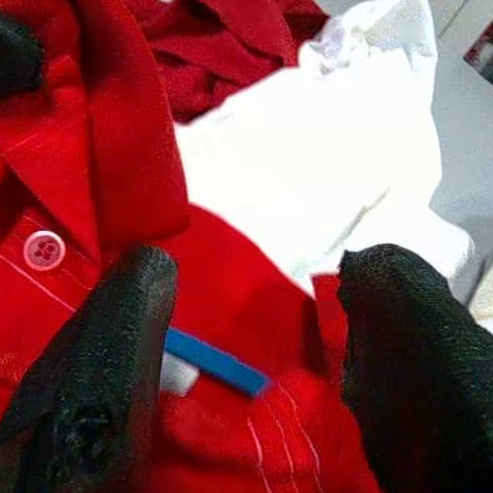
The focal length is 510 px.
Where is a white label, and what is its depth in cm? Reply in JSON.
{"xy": [179, 375], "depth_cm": 13.5}
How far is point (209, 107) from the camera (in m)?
0.301
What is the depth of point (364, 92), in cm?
37.9
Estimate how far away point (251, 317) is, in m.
0.171
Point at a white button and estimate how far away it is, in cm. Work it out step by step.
Location: (44, 248)
Endpoints: (24, 250), (65, 250)
Size in the image = 65 - 24 = 41 px
Actual size ≈ 1.1 cm
Depth = focal length × actual size / size in the image = 510 × 1.1 / 41 = 13.7 cm
